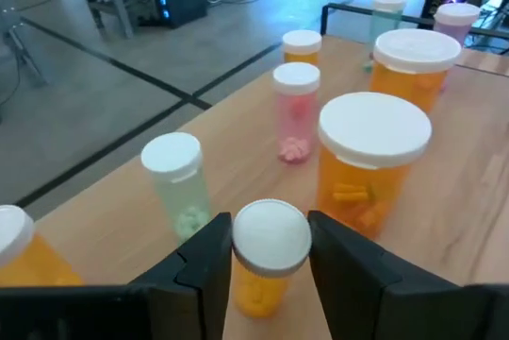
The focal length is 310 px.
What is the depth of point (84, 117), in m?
2.157
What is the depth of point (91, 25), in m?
3.351
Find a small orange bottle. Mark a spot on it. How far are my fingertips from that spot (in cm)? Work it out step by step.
Where the fingertips would meet: at (268, 226), depth ≈ 11.0 cm
Small orange bottle: at (261, 288), depth ≈ 12.0 cm
Forward = object depth - fingertip depth = 12.0 - 11.0 = 1.0 cm
Right of the fingertips ≈ -0.2 cm
Down from the fingertips ≈ 2.7 cm
Total distance = √(forward² + right² + down²) = √(1.0² + (-0.2)² + 2.7²) = 2.9 cm
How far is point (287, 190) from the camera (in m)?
0.193
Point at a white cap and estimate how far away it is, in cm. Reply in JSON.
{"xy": [270, 236], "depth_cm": 10.1}
